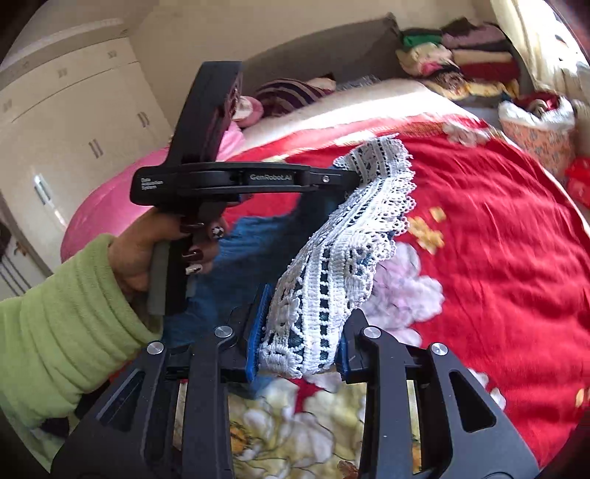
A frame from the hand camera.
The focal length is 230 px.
Judging by eye, the spot at pixel 441,149 is 0.31m from the camera.
Judging by eye, the spot at pixel 413,150 is 0.34m from the camera.
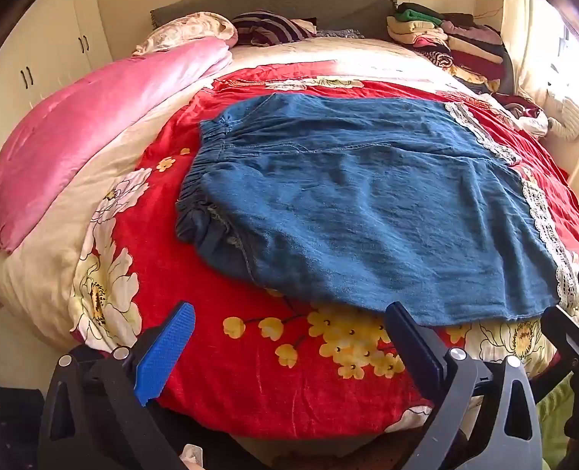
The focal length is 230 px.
Judging by eye, the spot at pixel 331,101 is 0.33m from the camera.
Judging by eye, the spot at pixel 420,404 is 0.12m from the camera.
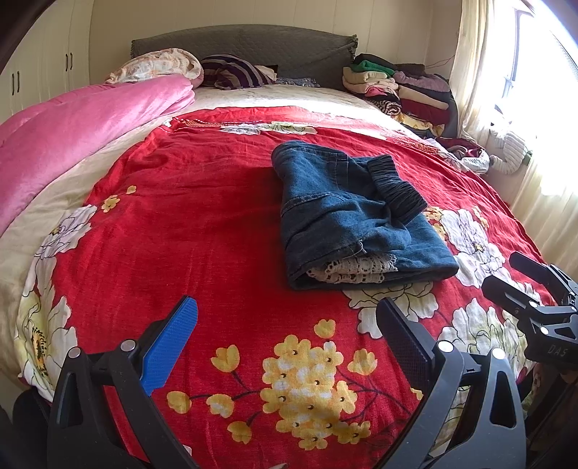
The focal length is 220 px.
Judging by eye, the spot at pixel 156,99 is 0.53m from the camera.
Judging by eye, the spot at pixel 160,404 is 0.09m from the camera.
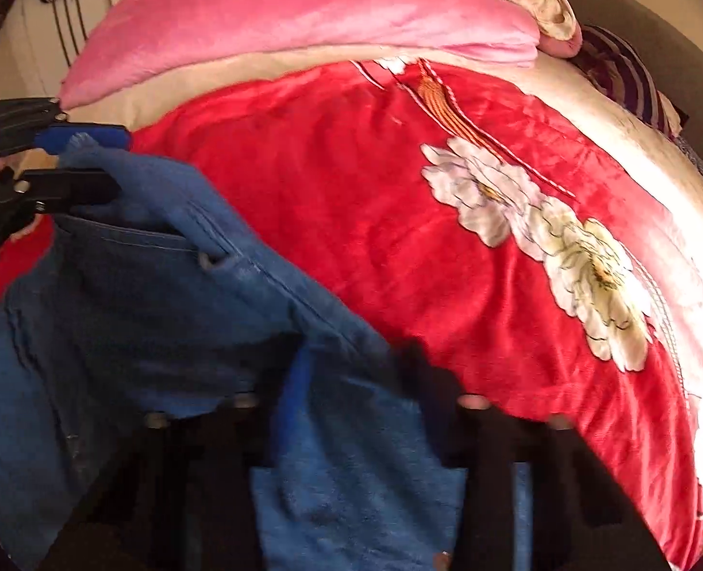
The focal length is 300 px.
Judging by eye, the spot at pixel 555,273 is 0.14m from the camera.
Judging by eye, the spot at pixel 275,98 is 0.22m from the camera.
